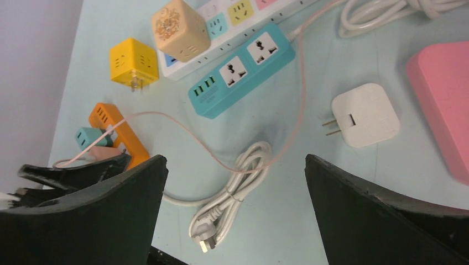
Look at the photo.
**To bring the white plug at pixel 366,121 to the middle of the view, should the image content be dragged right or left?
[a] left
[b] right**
a

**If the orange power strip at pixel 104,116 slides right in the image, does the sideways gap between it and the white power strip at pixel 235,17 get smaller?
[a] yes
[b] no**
a

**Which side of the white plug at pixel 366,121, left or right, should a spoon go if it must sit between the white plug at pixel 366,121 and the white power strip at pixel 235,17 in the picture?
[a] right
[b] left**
b

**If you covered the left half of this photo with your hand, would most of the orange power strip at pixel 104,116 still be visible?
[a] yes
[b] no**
b

